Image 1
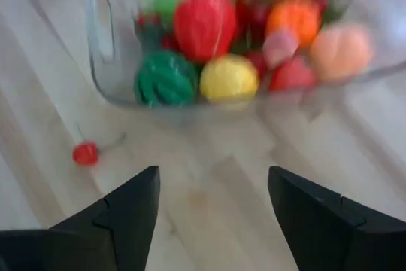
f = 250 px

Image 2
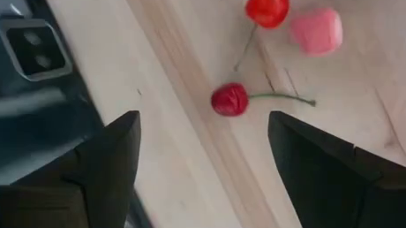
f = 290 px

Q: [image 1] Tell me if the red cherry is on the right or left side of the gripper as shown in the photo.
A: left
